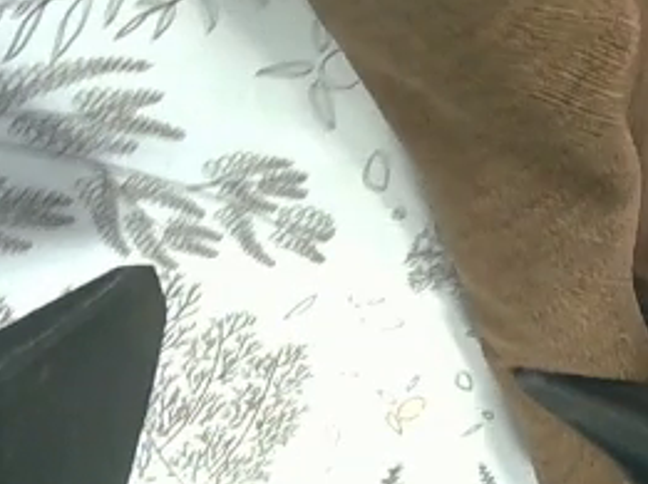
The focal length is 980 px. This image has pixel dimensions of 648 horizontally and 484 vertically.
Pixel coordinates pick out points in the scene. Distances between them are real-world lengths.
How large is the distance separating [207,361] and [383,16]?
0.084 metres

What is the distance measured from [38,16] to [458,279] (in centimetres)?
10.5

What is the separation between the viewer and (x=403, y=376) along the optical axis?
218 millimetres

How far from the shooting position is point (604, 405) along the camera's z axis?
0.618ft

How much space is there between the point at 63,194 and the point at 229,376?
56 millimetres

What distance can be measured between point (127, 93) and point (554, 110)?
0.064m

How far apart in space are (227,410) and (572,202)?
8.5 cm

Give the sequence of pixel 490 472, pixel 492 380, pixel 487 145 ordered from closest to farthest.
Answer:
pixel 487 145 < pixel 492 380 < pixel 490 472

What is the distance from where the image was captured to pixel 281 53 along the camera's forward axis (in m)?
0.156

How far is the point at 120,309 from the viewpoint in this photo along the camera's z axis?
0.454ft

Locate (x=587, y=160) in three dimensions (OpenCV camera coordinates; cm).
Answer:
(4.0, -1.3, 14.5)

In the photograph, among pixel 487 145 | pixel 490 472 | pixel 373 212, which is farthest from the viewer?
pixel 490 472

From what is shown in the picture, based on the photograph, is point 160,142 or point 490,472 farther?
point 490,472

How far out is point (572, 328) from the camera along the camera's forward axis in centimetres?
17.9

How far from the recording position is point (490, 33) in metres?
0.128

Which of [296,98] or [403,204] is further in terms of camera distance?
[403,204]

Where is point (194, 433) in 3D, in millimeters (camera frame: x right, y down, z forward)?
(-25, 38, 201)

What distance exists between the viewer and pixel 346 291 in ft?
0.637

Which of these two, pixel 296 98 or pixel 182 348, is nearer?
pixel 296 98

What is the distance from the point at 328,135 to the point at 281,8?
0.087 ft

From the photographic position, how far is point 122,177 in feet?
0.518

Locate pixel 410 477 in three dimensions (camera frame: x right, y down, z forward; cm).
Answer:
(2.2, 5.8, 24.4)

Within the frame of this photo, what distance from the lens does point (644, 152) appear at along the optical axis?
202 millimetres
